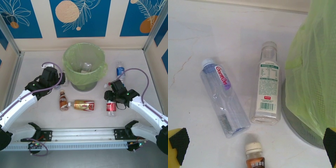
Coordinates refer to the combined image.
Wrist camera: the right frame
Compute the distance between the fingertips and the amber white-capped bottle at <254, 154>.
18.6 centimeters.
